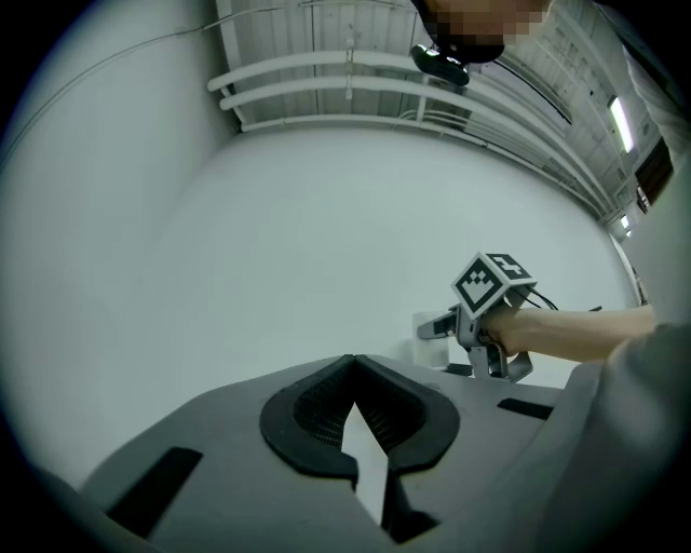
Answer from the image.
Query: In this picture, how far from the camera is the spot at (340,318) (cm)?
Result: 41.4cm.
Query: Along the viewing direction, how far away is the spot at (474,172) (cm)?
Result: 77.0cm.
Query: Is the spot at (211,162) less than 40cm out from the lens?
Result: No.
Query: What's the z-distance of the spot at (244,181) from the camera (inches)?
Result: 25.5in.
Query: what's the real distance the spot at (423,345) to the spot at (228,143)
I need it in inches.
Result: 66.0in.
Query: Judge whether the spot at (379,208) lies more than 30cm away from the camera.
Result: Yes.
